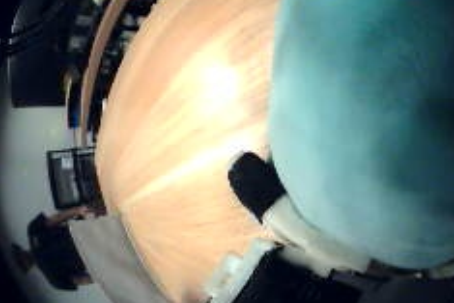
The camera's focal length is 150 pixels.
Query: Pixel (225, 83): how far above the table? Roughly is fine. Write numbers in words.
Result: Zero centimetres.
